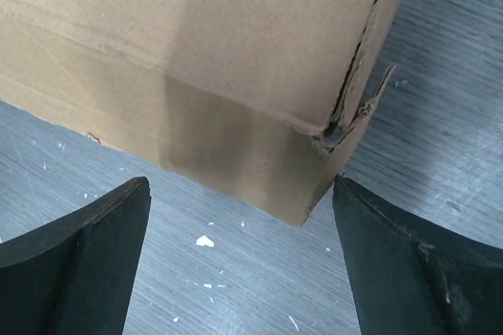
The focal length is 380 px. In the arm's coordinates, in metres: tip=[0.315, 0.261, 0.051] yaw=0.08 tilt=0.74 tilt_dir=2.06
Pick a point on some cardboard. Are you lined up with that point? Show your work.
Cardboard: at (204, 38)
Going straight down, the gripper lands at: (237, 182)
Error right in the picture ≈ 0.002 m
Error up in the picture ≈ 0.054 m
Picture right, in the arm's axes = (cos(yaw), sin(yaw)) = (cos(0.08), sin(0.08)) = (0.997, 0.080)
Picture up, in the arm's axes = (-sin(yaw), cos(yaw)) = (-0.080, 0.997)
Move = error right × picture right + error up × picture up = 0.002 × (0.997, 0.080) + 0.054 × (-0.080, 0.997) = (-0.002, 0.054) m
Goal = tip + move = (0.315, 0.261) + (-0.002, 0.054) = (0.313, 0.315) m
Length of the move = √((-0.002)² + 0.054²) = 0.054 m
Lined up (within 0.02 m)? 0.054 ≥ 0.02, so no
